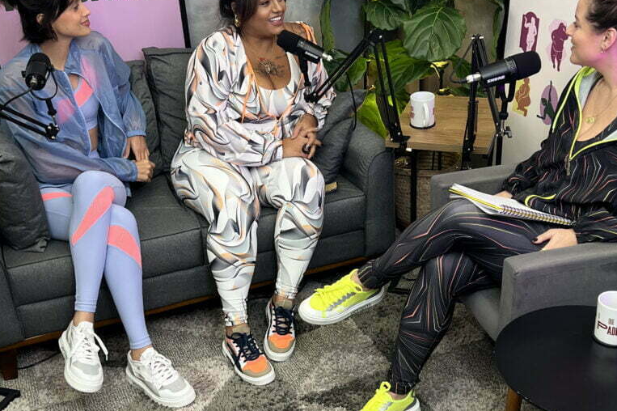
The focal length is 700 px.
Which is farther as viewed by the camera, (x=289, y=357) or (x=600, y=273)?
(x=289, y=357)

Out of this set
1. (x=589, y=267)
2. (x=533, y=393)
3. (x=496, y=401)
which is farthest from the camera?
(x=496, y=401)

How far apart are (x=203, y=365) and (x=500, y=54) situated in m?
1.75

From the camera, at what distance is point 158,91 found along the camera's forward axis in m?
2.78

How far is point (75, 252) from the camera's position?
2.17 m

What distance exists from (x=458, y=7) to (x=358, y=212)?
1.16 meters

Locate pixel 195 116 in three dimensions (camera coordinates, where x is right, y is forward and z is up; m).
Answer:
(-0.40, 2.49, 0.31)

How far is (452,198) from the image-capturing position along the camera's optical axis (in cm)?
205

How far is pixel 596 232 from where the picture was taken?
1.81m

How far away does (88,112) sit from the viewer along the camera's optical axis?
8.01 feet

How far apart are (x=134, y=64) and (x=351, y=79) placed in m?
0.93

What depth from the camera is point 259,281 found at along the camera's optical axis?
2.56 m

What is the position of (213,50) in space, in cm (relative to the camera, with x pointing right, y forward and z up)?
(-33, 249, 54)

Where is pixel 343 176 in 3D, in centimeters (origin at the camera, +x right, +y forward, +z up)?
(14, 274, 11)

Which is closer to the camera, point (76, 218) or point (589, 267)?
point (589, 267)

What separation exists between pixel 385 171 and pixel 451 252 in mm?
699

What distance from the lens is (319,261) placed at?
2.64 m

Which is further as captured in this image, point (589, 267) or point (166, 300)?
point (166, 300)

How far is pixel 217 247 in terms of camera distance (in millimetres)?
2318

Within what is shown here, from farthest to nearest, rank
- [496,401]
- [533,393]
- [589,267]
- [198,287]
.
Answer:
[198,287] → [496,401] → [589,267] → [533,393]

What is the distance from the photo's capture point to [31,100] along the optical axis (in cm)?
231

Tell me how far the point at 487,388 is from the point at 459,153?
43.6 inches

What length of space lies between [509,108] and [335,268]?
38.4 inches
